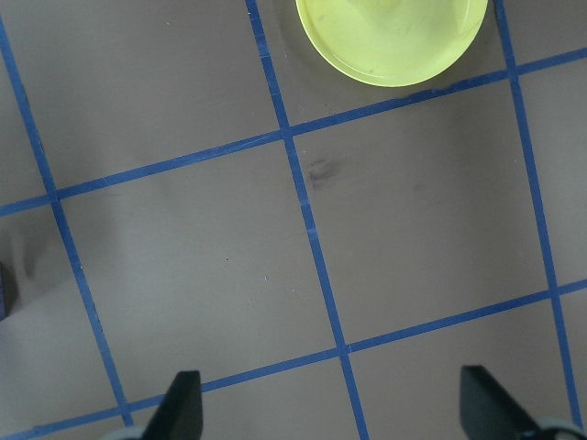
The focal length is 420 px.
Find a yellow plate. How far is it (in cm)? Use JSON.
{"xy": [390, 43], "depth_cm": 41.7}
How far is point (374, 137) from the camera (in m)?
0.43
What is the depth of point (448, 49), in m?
0.41
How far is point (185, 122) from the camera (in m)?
0.42
